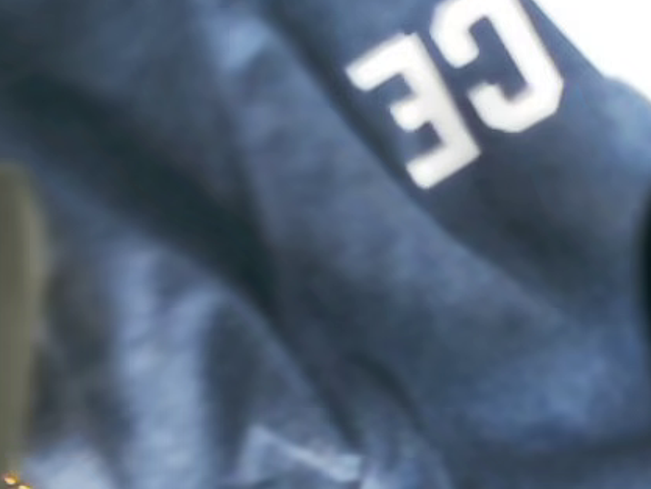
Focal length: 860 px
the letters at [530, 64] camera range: 21.1 centimetres.
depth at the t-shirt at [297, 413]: 22.3 centimetres.
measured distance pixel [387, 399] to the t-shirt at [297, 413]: 2.4 centimetres.
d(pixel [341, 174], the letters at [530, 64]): 5.4 centimetres.
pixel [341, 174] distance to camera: 22.2 centimetres.
